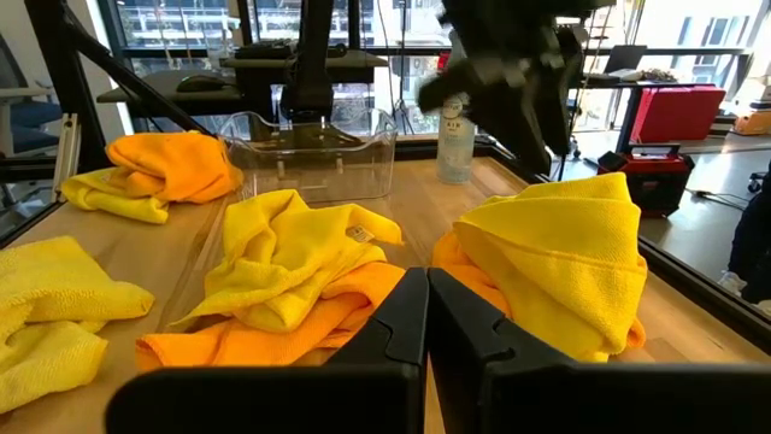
How should the TCP move vertically in its camera image, up or down, to point straight at the cloth at x=60, y=291? Move the hand down.
How far do I shift left or right to line up with the cloth at x=60, y=291 in centimetres? My estimate is 28 cm to the left.
fingers to the yellow towel at x=295, y=246 how far
Report lengths in centimetres. Around 27 cm, I'd say.
How far must you still advance to be level with the cloth at x=60, y=291 in centimetres? Around 17 cm forward.
